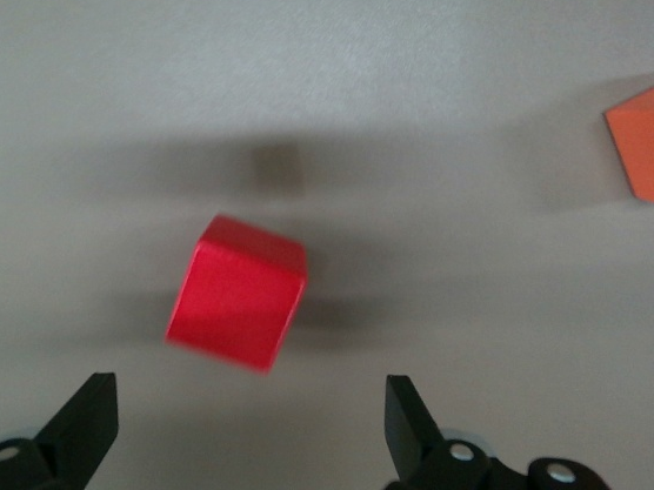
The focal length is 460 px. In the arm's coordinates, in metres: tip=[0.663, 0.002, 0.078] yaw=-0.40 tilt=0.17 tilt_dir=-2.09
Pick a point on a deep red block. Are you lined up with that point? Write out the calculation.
Deep red block: pixel (245, 281)
Going straight down, the gripper lands at: (259, 330)
Offset right in the image ≈ -0.005 m
Offset up in the image ≈ 0.023 m
Image right, in the arm's axes = (cos(yaw), sin(yaw)) = (cos(-0.40), sin(-0.40)) = (0.921, -0.389)
Image up, in the arm's axes = (-sin(yaw), cos(yaw)) = (0.389, 0.921)
Move = offset right * image right + offset up * image up = -0.005 * (0.921, -0.389) + 0.023 * (0.389, 0.921) = (0.004, 0.023) m
Goal = tip + move = (0.663, 0.002) + (0.004, 0.023) = (0.667, 0.025) m
Distance to move = sqrt(0.004^2 + 0.023^2) = 0.023 m
Lined up (within 0.02 m)? 0.023 >= 0.02, so no
